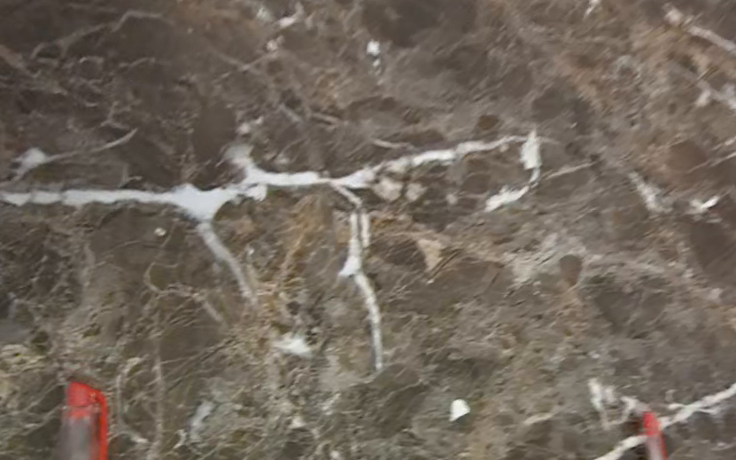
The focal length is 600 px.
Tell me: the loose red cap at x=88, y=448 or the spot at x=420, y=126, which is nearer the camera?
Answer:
The loose red cap at x=88, y=448.
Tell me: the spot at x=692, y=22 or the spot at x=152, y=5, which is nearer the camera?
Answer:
The spot at x=152, y=5.
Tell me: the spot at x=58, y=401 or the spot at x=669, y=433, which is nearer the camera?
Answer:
The spot at x=58, y=401.
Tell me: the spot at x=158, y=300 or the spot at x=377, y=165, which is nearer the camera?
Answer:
The spot at x=158, y=300.
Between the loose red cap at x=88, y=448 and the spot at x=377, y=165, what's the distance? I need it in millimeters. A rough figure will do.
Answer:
166 millimeters.
